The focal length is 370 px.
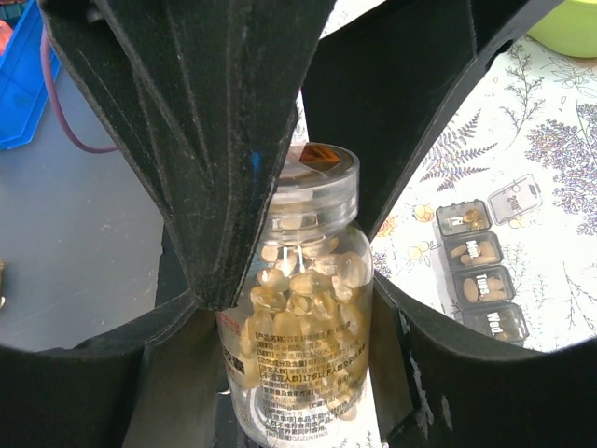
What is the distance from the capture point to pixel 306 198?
0.291 ft

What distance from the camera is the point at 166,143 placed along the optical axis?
0.277 feet

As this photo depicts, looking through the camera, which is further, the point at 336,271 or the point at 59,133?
the point at 59,133

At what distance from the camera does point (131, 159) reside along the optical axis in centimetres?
8.8

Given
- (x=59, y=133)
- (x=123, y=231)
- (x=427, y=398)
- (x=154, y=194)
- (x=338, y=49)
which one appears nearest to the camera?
(x=427, y=398)

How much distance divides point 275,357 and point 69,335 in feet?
1.364

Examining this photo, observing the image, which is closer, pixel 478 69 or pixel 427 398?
pixel 427 398

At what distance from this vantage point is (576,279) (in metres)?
0.270

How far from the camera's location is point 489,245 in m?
0.280

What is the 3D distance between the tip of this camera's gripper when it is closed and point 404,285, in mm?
189

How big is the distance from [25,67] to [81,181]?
261 mm

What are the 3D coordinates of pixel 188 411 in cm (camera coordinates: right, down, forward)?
(-2.8, 4.6, 9.2)

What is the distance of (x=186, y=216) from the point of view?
0.087 metres

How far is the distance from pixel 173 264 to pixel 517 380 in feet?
1.302

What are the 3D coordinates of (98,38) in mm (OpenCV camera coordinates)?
(-45, -43, 82)

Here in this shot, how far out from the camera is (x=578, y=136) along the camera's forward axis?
1.021 ft

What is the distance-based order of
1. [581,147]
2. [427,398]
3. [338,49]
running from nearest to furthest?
[427,398]
[338,49]
[581,147]

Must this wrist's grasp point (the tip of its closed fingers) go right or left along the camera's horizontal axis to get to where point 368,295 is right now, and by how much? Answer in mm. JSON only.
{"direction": "right", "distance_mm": 23}

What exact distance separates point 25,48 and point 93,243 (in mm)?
403

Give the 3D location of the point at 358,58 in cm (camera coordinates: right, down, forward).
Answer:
(1.9, -5.3, 11.3)

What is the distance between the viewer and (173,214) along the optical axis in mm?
91

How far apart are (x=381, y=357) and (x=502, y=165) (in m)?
0.283

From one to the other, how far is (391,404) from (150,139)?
0.091 m

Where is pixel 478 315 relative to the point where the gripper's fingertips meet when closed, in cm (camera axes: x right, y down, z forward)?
(13.1, 4.4, 11.4)

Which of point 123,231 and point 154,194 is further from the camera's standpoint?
point 123,231

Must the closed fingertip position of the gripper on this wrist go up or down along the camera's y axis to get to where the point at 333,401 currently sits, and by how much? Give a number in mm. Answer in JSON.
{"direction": "down", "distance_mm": 34}

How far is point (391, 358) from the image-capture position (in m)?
0.096
